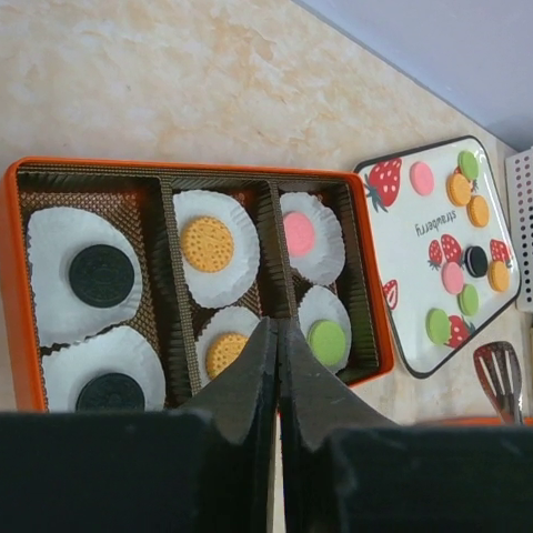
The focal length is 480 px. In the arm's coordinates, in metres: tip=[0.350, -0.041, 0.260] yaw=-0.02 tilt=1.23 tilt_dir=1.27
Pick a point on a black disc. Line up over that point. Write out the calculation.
Black disc: pixel (101, 272)
Going straight down, the gripper lands at: (64, 363)
Offset right in the image ≈ 0.017 m
Offset up in the image ≈ 0.064 m
Image right, in the arm's axes = (cos(yaw), sin(yaw)) = (cos(-0.02), sin(-0.02)) = (1.000, -0.020)
Image up, in the arm's axes = (-sin(yaw), cos(yaw)) = (0.020, 1.000)
Move = offset right · image right + offset up · image up = 0.017 · (1.000, -0.020) + 0.064 · (0.020, 1.000) = (0.018, 0.064) m
New position = tip + move = (0.350, -0.041) + (0.018, 0.064) = (0.368, 0.023) m
Distance to move = √(0.018² + 0.064²) = 0.066 m
Already lined up (within 0.02 m)? 0.066 ≥ 0.02, so no
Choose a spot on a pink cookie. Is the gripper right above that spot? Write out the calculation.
Pink cookie: pixel (298, 224)
Going straight down, the gripper lands at: (64, 363)
Offset right in the image ≈ 0.203 m
Offset up in the image ≈ 0.144 m
Image right, in the arm's axes = (cos(yaw), sin(yaw)) = (cos(-0.02), sin(-0.02)) = (1.000, -0.020)
Image up, in the arm's axes = (-sin(yaw), cos(yaw)) = (0.020, 1.000)
Move = offset right · image right + offset up · image up = 0.203 · (1.000, -0.020) + 0.144 · (0.020, 1.000) = (0.206, 0.140) m
New position = tip + move = (0.350, -0.041) + (0.206, 0.140) = (0.556, 0.099) m
Distance to move = √(0.206² + 0.140²) = 0.249 m
Lined up (within 0.02 m)? 0.249 ≥ 0.02, so no
